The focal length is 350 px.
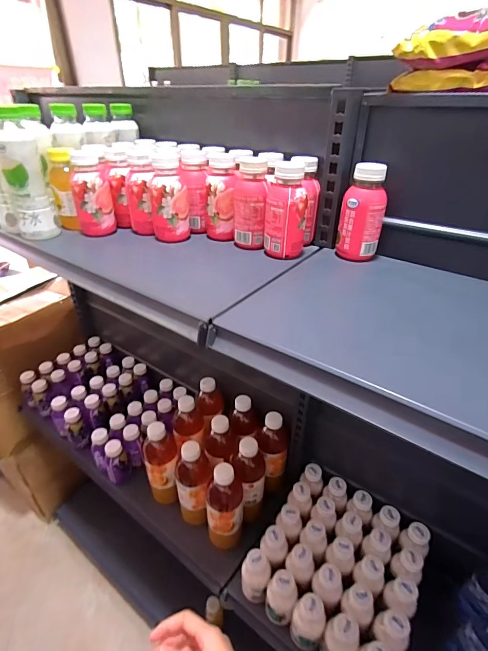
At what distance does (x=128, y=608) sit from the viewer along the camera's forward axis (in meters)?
1.36

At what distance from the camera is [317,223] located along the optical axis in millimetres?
549

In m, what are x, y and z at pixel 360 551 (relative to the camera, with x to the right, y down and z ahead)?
(0.252, 0.489, 0.751)

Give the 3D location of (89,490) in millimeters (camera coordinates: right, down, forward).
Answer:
(-708, 758, 1593)

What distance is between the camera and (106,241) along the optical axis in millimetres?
622

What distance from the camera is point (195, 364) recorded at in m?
1.04

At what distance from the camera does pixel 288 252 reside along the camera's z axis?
1.670 ft

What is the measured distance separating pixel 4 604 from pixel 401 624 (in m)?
1.62

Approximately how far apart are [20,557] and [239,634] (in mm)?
1064

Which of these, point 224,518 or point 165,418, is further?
point 165,418

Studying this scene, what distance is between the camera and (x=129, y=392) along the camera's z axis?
112.6 centimetres

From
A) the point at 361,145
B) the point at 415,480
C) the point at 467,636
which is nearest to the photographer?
the point at 361,145

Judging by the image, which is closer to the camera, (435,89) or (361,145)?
(435,89)

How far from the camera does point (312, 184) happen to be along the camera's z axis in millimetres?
526

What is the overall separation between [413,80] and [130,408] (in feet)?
3.13

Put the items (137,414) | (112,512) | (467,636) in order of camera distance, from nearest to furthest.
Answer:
(467,636) → (137,414) → (112,512)

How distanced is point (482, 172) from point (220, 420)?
2.265 ft

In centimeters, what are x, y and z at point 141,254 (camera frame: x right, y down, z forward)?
(-19.0, -13.1, 64.2)

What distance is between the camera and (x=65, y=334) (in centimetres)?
124.2

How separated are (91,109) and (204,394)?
2.253 feet

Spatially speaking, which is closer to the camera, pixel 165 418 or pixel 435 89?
pixel 435 89

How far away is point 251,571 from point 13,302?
1.25 m

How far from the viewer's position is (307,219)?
0.54 meters
